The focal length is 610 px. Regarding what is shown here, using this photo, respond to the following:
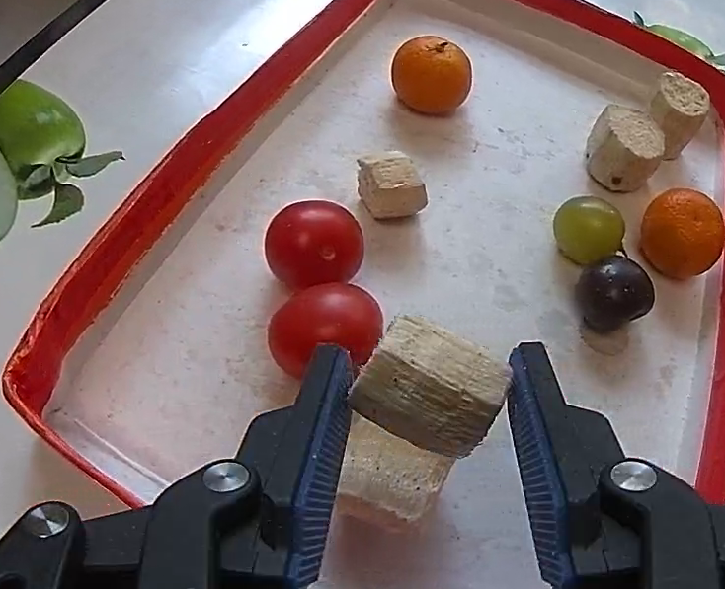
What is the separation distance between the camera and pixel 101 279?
0.178 metres

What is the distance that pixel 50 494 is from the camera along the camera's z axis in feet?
0.521

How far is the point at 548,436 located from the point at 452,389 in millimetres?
24

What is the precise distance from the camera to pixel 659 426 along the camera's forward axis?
0.195 meters

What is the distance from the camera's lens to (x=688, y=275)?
8.60 inches

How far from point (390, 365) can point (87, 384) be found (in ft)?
0.375

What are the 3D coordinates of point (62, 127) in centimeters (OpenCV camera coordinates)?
(-12.3, -6.3, 21.9)

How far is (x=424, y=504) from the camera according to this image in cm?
15.0

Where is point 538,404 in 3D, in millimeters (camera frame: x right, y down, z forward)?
(30, 19, 101)

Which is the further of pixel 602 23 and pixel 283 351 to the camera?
pixel 602 23

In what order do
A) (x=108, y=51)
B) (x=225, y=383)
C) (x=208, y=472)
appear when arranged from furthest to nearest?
(x=108, y=51) → (x=225, y=383) → (x=208, y=472)

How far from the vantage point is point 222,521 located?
79 millimetres

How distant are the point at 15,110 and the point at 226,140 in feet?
0.303

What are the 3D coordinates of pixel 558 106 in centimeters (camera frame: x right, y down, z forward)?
(9.4, -9.0, 27.3)

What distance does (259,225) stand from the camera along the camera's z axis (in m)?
0.217

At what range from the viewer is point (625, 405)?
0.198m

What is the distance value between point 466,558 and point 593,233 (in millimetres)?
123

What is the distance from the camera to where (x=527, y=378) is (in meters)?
0.108

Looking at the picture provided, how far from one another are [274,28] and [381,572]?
0.245 meters

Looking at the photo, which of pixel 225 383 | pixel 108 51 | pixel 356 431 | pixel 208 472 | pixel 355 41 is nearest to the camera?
pixel 208 472

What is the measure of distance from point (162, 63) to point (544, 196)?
178 mm

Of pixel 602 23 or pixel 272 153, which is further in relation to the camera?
pixel 602 23

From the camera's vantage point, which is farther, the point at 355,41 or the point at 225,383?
the point at 355,41
